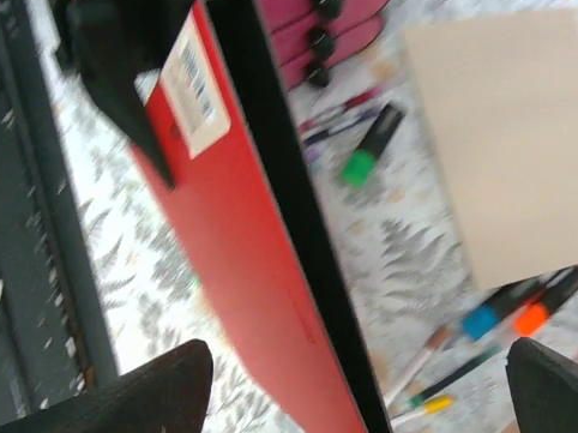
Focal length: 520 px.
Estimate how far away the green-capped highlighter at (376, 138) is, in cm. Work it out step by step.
Physical span ≈ 10.4 cm
Endpoints: (349, 184), (396, 106)
Span in pixels = √((396 − 349)² + (184 − 106)²) = 91 px
Depth = focal length × physical span ÷ span in pixels = 520 × 10.4 ÷ 91 = 59.4 cm
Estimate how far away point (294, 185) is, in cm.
20.7
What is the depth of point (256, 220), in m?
0.215
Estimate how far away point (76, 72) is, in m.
0.314
